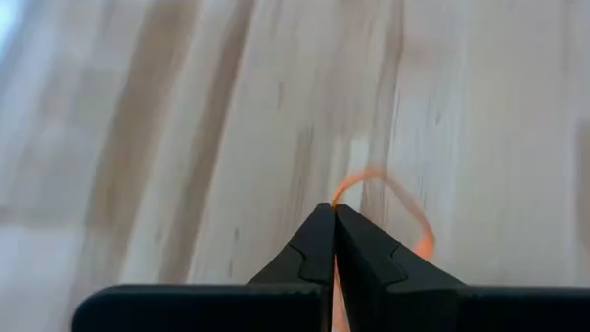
range to the spot at pixel (476, 16) ... 17 centimeters
range to the spot at pixel (264, 147) ... 18 centimeters
range to the spot at pixel (453, 93) ... 16 centimeters
range to the spot at pixel (182, 173) ... 19 centimeters
range to the spot at pixel (46, 218) ... 21 centimeters
range to the spot at pixel (486, 197) ... 15 centimeters
estimated depth of the spot at pixel (28, 246) ... 21 centimeters
